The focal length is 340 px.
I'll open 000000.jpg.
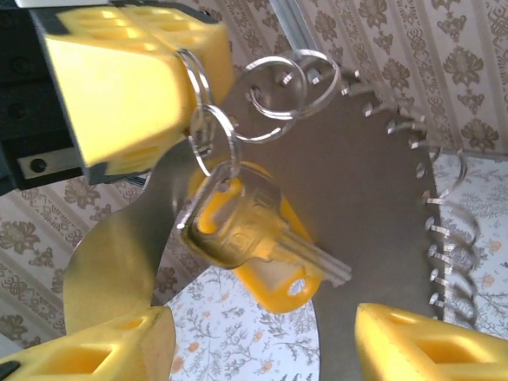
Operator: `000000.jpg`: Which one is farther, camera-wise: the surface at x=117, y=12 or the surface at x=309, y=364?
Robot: surface at x=309, y=364
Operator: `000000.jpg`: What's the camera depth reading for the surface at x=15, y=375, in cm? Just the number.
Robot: 6.1
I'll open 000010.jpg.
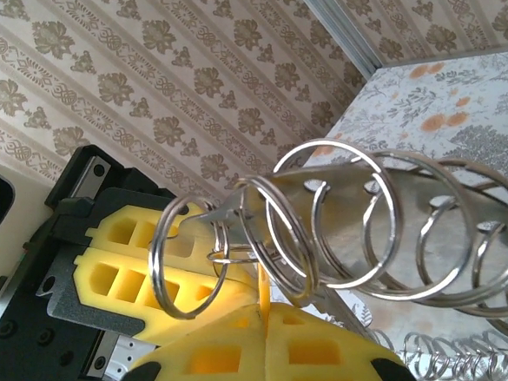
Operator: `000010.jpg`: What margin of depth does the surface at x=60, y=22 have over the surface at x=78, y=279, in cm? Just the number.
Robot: 52.1
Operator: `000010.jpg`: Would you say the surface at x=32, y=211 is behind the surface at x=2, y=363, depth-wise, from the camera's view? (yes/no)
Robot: yes
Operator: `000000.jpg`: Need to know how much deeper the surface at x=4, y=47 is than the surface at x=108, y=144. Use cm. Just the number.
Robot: 3.2
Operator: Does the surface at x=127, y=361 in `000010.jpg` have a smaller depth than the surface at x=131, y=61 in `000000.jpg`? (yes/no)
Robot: no
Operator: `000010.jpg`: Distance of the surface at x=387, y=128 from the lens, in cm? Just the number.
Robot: 66.9
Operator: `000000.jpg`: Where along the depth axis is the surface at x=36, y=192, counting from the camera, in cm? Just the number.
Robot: 65.7
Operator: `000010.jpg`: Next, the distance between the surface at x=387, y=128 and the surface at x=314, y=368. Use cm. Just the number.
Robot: 67.7
